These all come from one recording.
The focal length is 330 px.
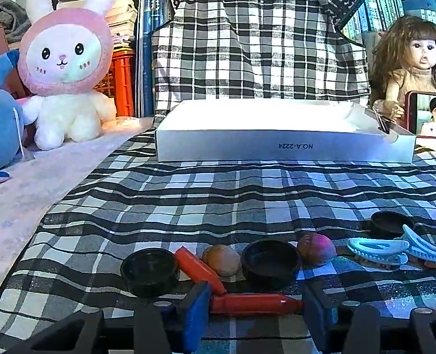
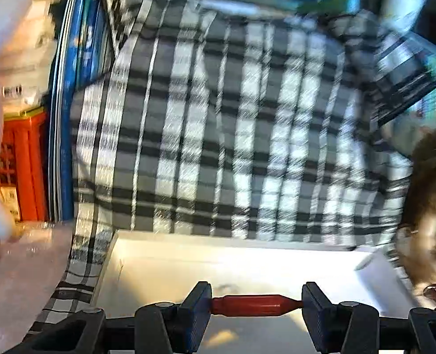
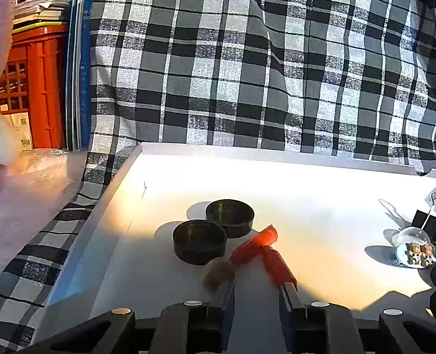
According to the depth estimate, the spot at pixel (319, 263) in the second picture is 35.3 centimeters from the camera.
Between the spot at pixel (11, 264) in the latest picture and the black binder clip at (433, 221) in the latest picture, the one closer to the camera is the spot at pixel (11, 264) in the latest picture.
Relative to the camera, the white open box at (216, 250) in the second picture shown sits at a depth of 33.6 centimeters.
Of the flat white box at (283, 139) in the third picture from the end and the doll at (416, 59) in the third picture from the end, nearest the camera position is the flat white box.
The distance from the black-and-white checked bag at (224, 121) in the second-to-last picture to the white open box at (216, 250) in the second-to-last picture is 13.6 centimeters.
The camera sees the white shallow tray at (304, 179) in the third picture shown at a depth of 27.6 centimeters.
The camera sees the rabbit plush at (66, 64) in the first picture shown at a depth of 46.7 centimeters.
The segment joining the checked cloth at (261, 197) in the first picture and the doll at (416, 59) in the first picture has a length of 46.7 centimeters.
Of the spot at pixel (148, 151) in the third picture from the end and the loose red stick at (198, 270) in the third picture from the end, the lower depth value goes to the loose red stick at (198, 270) in the third picture from the end.
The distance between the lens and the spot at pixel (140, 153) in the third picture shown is 26.8 centimeters.
